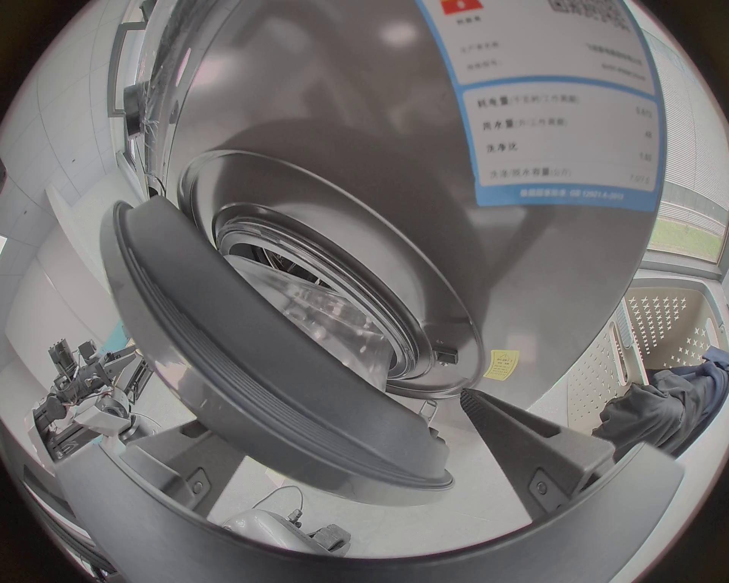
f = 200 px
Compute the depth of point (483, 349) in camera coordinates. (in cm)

11.2 cm

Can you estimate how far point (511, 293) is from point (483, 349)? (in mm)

56 mm

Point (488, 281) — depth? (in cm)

7.4 cm

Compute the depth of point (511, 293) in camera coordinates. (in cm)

7.2 cm

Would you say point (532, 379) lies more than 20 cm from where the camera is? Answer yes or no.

No

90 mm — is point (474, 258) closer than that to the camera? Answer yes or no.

Yes

